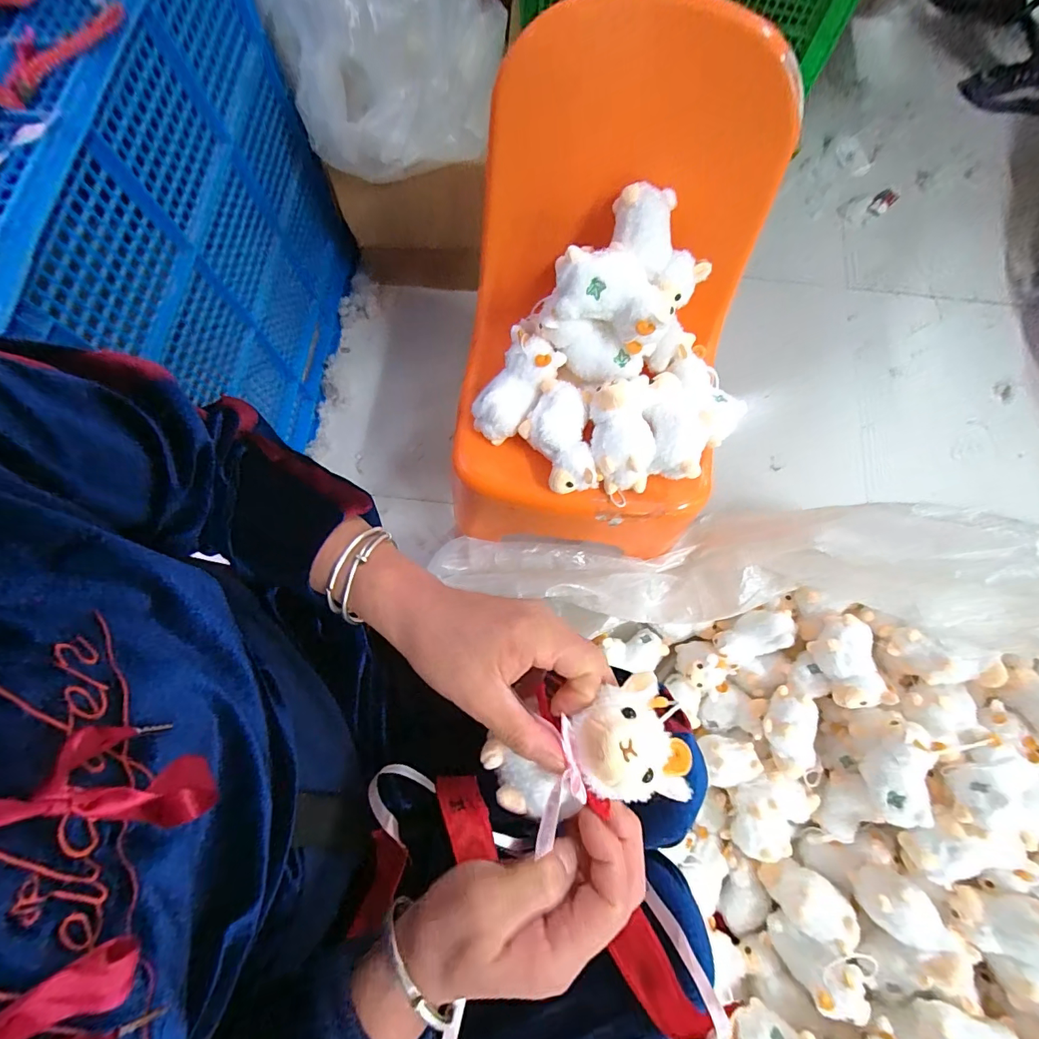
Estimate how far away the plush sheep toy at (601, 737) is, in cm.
25.5
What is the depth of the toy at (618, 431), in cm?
50.7
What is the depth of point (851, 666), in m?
0.616
